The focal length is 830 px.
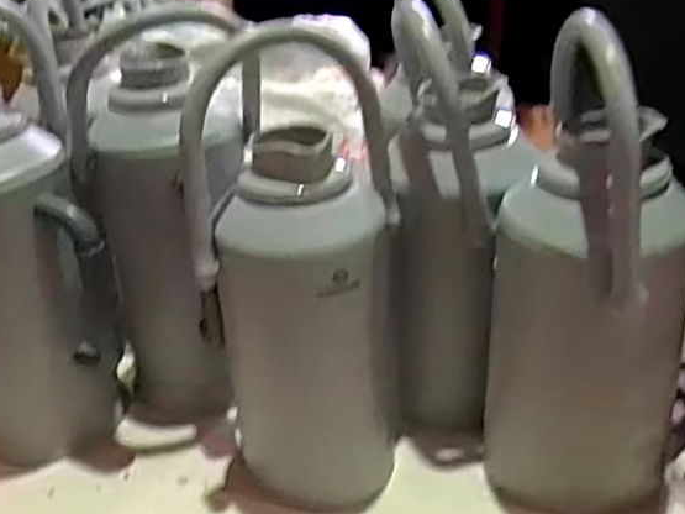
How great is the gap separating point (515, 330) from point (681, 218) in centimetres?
16.2

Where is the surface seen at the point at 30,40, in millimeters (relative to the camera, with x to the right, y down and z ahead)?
(-302, -210, 786)

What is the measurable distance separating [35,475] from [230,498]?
0.720 ft

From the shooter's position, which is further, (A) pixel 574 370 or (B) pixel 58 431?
(B) pixel 58 431

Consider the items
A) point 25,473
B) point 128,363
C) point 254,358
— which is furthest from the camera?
point 128,363

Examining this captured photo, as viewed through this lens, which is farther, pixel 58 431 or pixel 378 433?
pixel 58 431

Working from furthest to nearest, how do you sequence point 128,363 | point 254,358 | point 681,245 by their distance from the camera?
point 128,363, point 254,358, point 681,245

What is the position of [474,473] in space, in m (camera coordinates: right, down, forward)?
(0.133, 0.218, 0.840)

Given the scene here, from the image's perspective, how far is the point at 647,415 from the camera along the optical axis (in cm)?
72.2

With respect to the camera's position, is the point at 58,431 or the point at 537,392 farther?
the point at 58,431

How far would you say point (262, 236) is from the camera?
68.6cm

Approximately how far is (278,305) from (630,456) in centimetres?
33.3

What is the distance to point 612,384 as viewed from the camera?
0.683 meters

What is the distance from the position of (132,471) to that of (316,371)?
255 millimetres

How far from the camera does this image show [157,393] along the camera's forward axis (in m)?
0.960

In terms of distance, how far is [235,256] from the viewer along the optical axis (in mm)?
705

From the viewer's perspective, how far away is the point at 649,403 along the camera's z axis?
0.720 metres

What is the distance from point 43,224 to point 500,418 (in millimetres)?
474

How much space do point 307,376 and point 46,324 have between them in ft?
0.906

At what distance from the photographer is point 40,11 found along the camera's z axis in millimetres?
832

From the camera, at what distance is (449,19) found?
2.801 feet

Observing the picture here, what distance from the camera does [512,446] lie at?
789 mm

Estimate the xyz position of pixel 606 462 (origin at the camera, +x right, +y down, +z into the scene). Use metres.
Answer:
(0.229, 0.179, 0.733)
